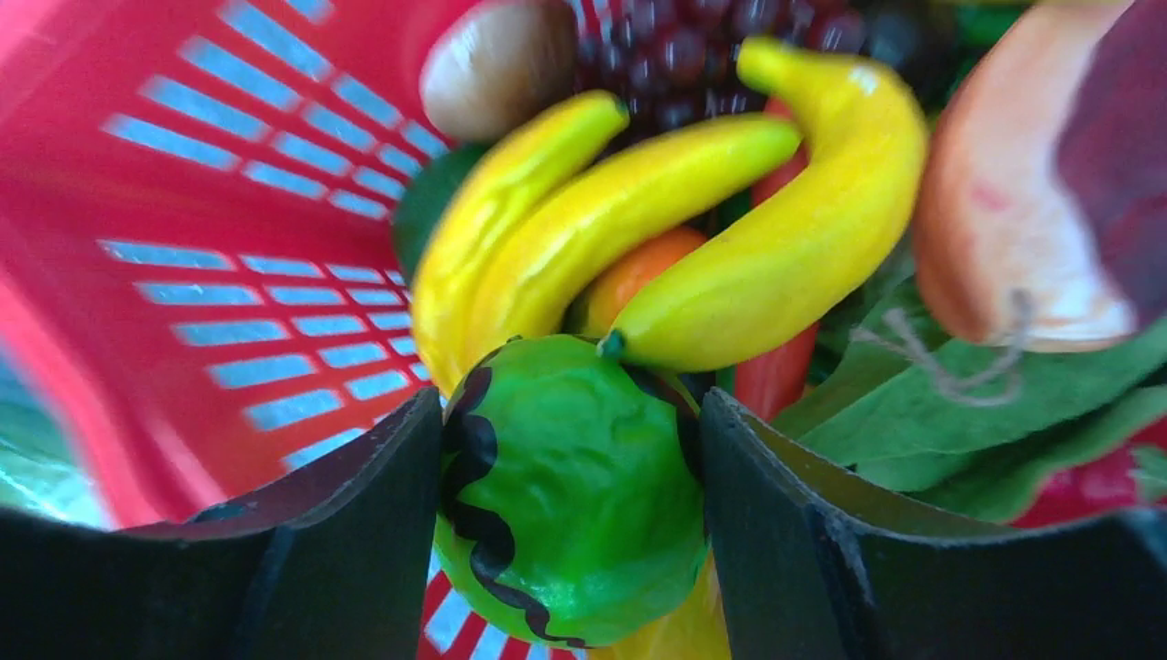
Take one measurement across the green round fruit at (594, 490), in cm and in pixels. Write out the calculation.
Real span ~ 5.8 cm
Opposite edges: (441, 490), (701, 490)
Span in the image = 701 - 441 = 260 px
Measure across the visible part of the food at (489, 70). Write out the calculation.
Real span ~ 6.2 cm
Opposite edges: (421, 70), (573, 70)
Span in the image = 573 - 421 = 152 px
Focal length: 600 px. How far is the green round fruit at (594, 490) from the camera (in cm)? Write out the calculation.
Distance from the camera = focal length * real span / span in the image = 600 * 5.8 / 260 = 13.4 cm
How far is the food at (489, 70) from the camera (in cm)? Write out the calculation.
Distance from the camera = focal length * real span / span in the image = 600 * 6.2 / 152 = 24.5 cm
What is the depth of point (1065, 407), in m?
0.160
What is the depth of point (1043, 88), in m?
0.184
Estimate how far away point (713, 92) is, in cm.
23.7
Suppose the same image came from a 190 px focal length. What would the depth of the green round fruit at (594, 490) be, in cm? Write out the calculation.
Distance from the camera = focal length * real span / span in the image = 190 * 5.8 / 260 = 4.2 cm
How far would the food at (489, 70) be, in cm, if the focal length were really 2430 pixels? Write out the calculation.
Distance from the camera = focal length * real span / span in the image = 2430 * 6.2 / 152 = 99.1 cm
